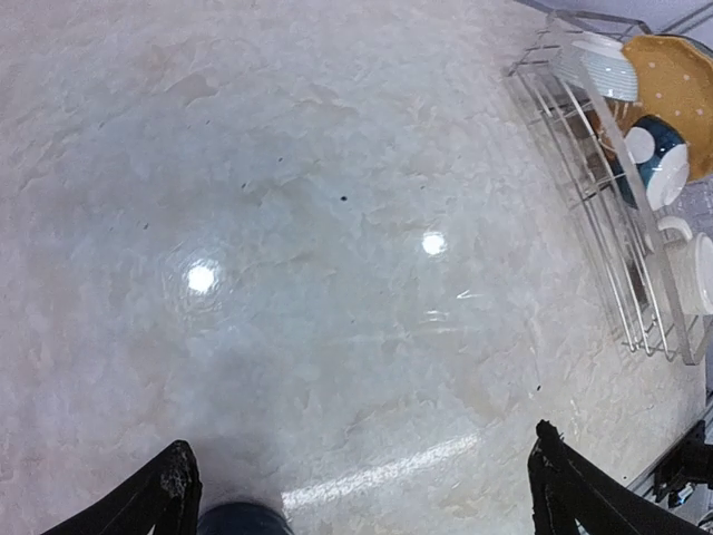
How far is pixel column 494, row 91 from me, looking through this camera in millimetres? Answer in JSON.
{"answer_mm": 389}
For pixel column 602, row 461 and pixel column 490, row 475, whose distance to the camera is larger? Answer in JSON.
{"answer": "pixel column 602, row 461"}
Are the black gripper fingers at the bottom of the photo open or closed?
Open, spread wide apart
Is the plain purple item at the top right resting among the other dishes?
The item at the top right among the dishes is orange-yellow with light spots, not plain purple.
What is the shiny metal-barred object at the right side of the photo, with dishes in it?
Rack
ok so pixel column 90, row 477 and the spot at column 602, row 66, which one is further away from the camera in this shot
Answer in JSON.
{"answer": "spot at column 602, row 66"}
